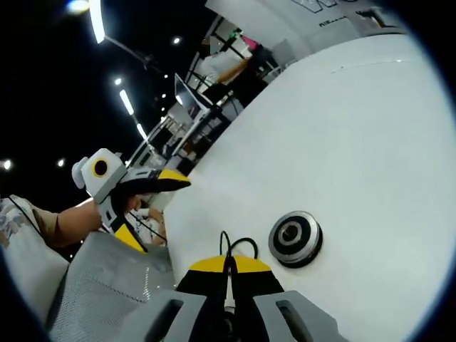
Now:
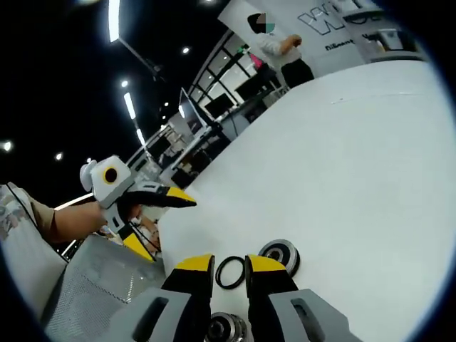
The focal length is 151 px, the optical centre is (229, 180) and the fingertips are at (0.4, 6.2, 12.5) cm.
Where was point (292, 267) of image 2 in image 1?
[314, 245]
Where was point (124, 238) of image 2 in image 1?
[115, 230]
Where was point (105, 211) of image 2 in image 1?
[99, 206]
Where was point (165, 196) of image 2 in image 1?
[157, 180]
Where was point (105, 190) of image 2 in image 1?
[96, 184]
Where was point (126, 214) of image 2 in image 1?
[121, 207]
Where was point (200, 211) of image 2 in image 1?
[203, 194]
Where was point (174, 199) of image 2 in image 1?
[167, 181]
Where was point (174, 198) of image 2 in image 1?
[166, 180]
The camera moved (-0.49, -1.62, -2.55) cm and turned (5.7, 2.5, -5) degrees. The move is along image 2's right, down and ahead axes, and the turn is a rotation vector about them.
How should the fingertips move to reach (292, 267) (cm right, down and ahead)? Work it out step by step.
Same point in image 1: (314, 245)
Lens distortion: large, but it has little effect on this depth
Corrected for the turn = (314, 245) rotated by (-5.7, -2.5, 5) degrees = (303, 269)
Disparity in x = 303 − 292 = 11 px
Pixels from centre = 303 − 229 = 74 px
Depth = (focal length × move right − pixels from centre × move ahead) ÷ disparity = (151 × (-0.49) − 74 × (-2.55)) ÷ 11 = (-73.99 − (-188.7)) ÷ 11 = 114.71 ÷ 11 = 10.4 cm
Right of the camera ≈ 5.2 cm
Down from the camera ≈ 7.3 cm
From the fingertips = (right, down, depth) − fingertips = (5.2, 7.3, 10.4) − (0.4, 6.2, 12.5) = (4.8, 1.1, -2.1) cm
Between the fingers? maybe
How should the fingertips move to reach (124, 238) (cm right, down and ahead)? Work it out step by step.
Same point in image 1: (115, 230)
Lens distortion: large, but it has little effect on this depth
Corrected for the turn = (115, 230) rotated by (-5.7, -2.5, 5) degrees = (95, 238)
Disparity in x = 95 − 124 = -29 px
Pixels from centre = 95 − 229 = -134 px
Depth = (focal length × move right − pixels from centre × move ahead) ÷ disparity = (151 × (-0.49) − (-134) × (-2.55)) ÷ (-29) = (-73.99 − 341.7) ÷ (-29) = -415.69 ÷ (-29) = 14.3 cm
Right of the camera ≈ -13.1 cm
Down from the camera ≈ 7.2 cm
From the fingertips = (right, down, depth) − fingertips = (-13.1, 7.2, 14.3) − (0.4, 6.2, 12.5) = (-13.5, 1.0, 1.8) cm
Between the fingers? no
